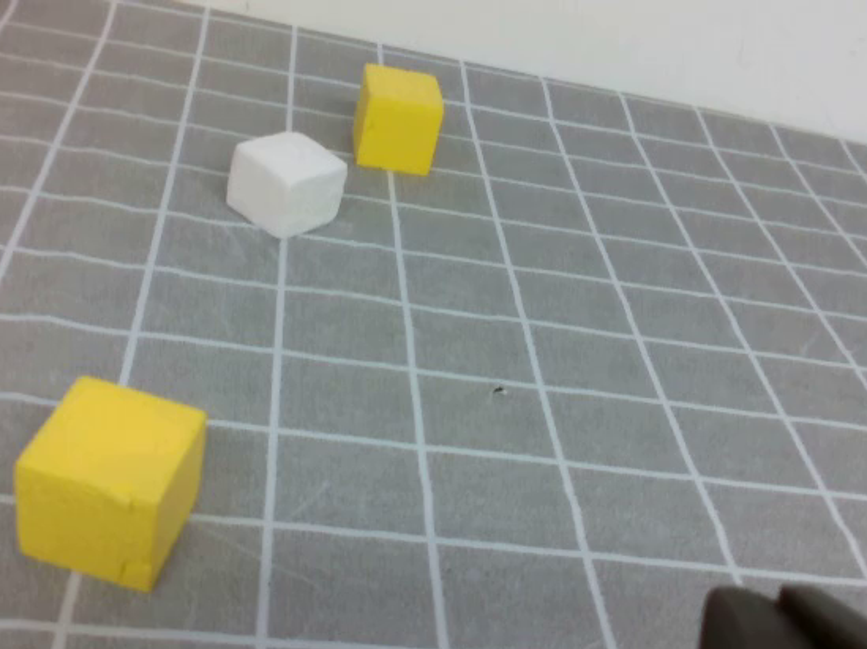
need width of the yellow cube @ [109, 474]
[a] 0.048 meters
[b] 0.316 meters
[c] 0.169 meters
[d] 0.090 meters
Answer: a
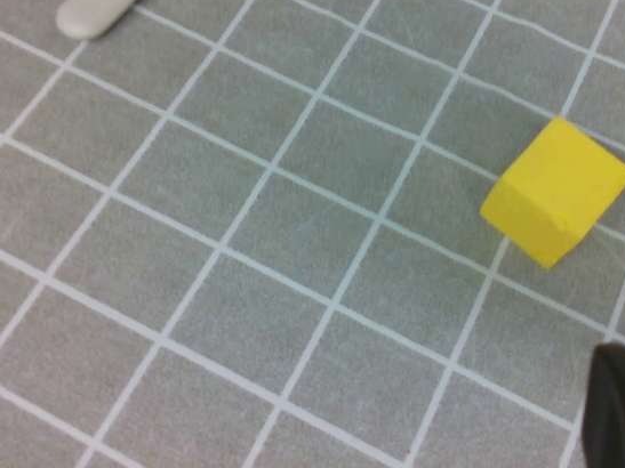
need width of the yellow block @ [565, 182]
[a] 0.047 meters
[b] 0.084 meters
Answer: a
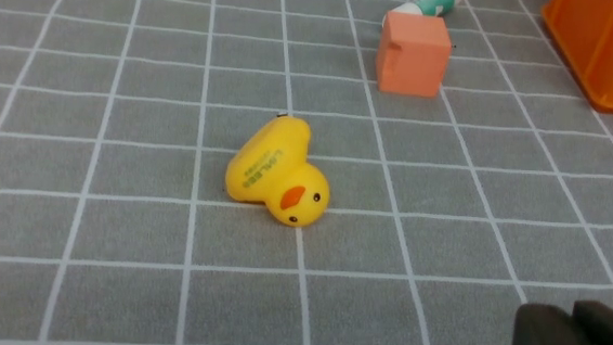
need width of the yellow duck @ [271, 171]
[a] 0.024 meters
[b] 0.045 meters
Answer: b
